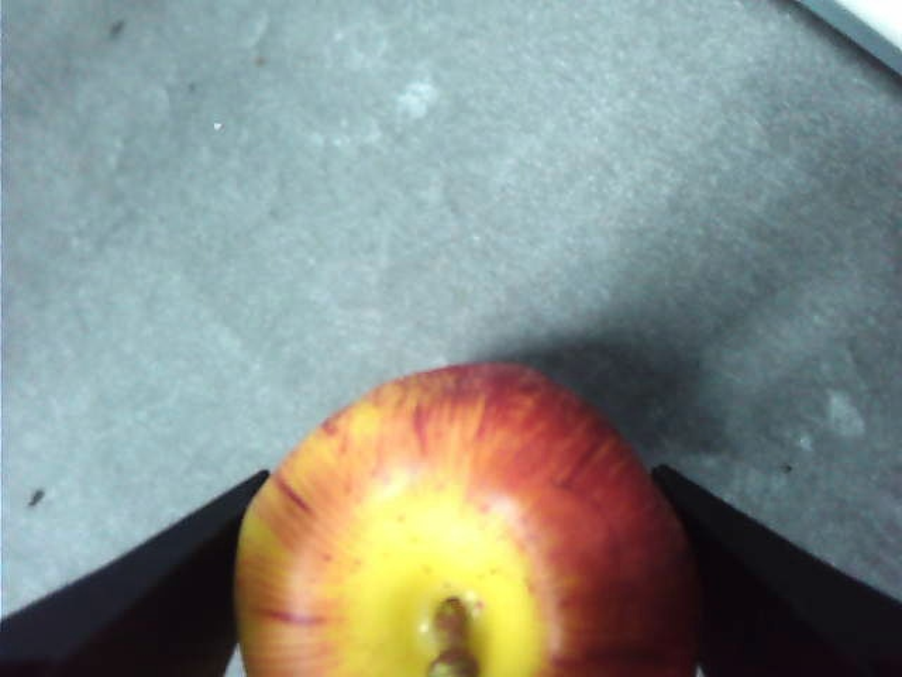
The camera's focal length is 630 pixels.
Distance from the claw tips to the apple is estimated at 4.5 cm.
